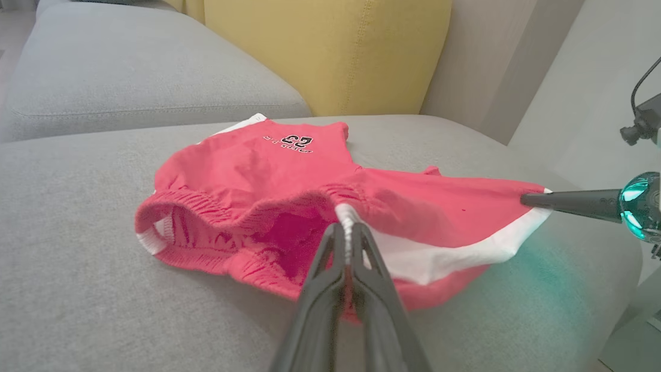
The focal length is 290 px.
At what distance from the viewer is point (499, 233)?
24.8 centimetres

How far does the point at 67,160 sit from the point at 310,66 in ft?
1.897

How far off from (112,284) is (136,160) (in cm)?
16.1

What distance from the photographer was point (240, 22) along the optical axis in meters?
1.071

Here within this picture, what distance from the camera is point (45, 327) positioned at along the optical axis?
15.9 cm

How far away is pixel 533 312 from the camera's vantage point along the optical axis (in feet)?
0.812

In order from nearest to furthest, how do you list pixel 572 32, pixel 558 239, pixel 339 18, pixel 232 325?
pixel 232 325
pixel 558 239
pixel 339 18
pixel 572 32

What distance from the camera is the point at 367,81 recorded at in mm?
689

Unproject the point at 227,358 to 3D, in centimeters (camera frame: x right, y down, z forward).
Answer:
(-6.0, 10.1, 16.6)

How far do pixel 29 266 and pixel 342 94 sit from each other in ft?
2.051

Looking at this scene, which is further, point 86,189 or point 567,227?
point 567,227

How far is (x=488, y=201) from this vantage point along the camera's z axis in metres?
0.291

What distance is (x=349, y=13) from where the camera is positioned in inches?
24.82

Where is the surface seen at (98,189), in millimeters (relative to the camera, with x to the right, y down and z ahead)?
(-201, 3, 259)

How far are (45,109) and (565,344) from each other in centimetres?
73.8

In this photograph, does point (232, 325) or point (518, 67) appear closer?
point (232, 325)

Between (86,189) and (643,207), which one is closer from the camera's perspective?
(643,207)

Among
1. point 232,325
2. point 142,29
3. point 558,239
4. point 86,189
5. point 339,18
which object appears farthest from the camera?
point 142,29

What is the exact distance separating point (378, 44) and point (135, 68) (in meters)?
0.491

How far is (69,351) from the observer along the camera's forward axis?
0.499ft

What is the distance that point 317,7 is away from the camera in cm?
70.1

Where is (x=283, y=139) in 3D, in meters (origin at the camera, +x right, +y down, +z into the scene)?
(-0.060, -0.060, 0.388)

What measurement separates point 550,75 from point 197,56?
945 millimetres
